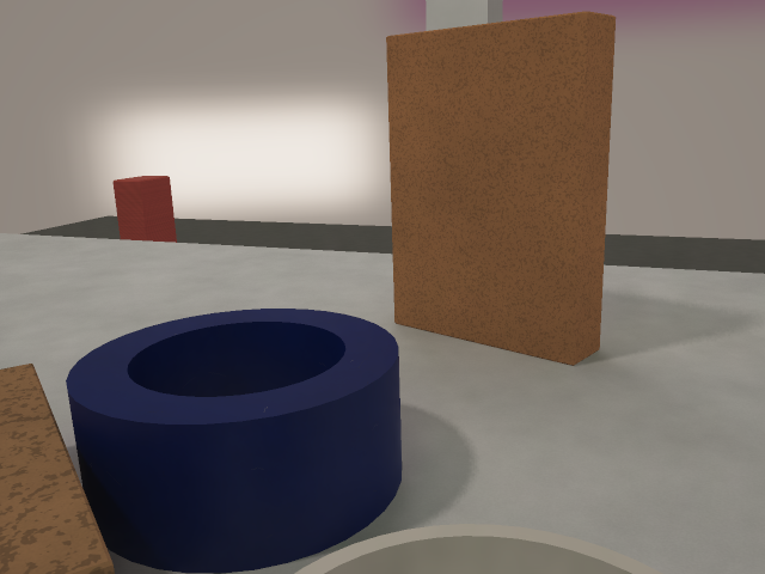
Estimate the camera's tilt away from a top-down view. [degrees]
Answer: 75
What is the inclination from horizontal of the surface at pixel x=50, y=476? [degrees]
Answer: 0
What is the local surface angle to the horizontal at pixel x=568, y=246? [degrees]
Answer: 90
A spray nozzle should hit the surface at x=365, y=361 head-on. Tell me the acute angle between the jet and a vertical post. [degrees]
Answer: 0
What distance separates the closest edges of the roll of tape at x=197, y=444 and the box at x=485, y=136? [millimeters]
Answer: 115
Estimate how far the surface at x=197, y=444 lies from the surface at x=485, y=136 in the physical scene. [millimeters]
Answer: 231
